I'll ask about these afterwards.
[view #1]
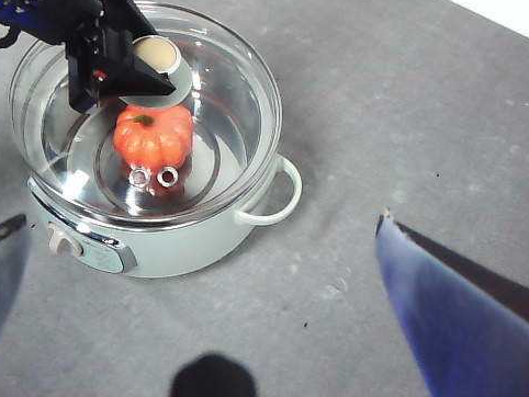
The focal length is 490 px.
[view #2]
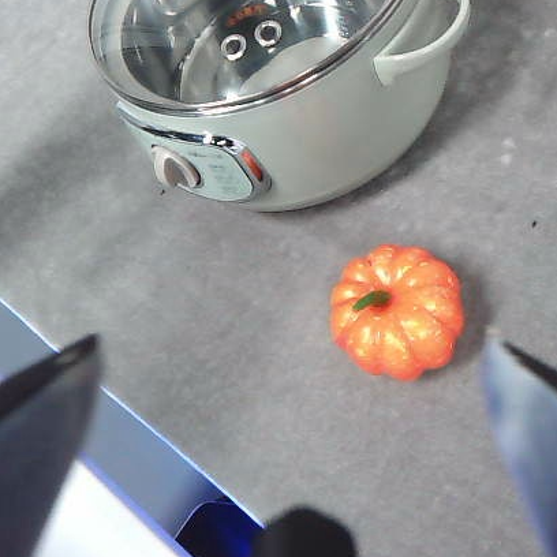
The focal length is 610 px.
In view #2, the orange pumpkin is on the right.
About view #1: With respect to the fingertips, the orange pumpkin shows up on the left side of the frame.
